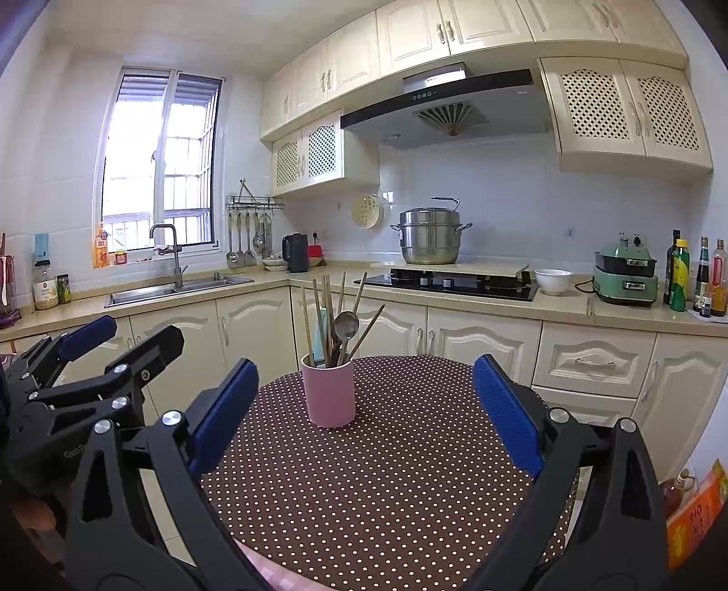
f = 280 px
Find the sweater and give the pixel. Not in frame.
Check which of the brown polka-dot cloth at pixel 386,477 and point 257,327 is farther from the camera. point 257,327
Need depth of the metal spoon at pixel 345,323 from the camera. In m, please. 0.431
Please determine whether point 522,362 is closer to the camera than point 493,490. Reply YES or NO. NO.
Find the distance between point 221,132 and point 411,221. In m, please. 1.517
